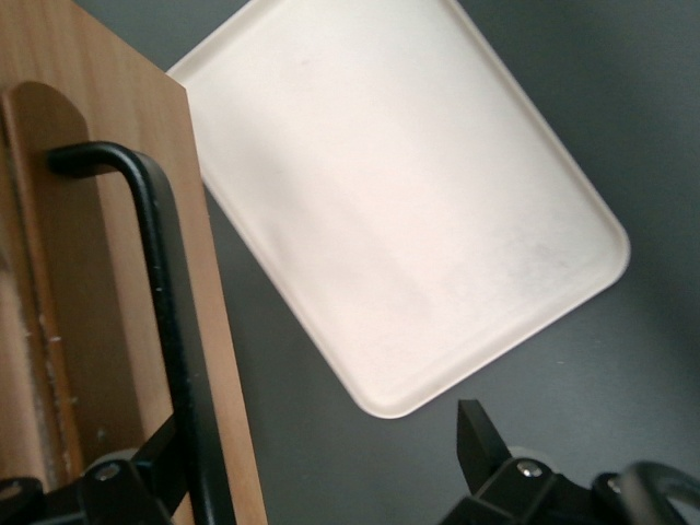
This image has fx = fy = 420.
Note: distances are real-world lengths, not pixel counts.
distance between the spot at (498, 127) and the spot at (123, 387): 33.7 centimetres.
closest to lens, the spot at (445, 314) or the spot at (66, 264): The spot at (66, 264).
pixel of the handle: (164, 296)
